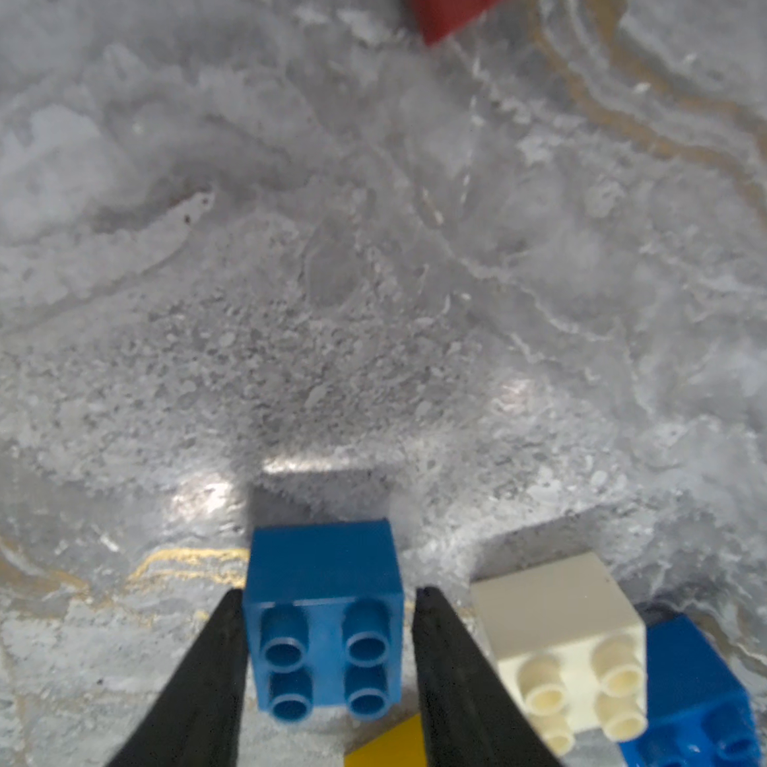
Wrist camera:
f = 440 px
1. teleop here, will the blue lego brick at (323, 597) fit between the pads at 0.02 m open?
no
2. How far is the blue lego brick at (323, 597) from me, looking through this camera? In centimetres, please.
approx. 8.5 cm
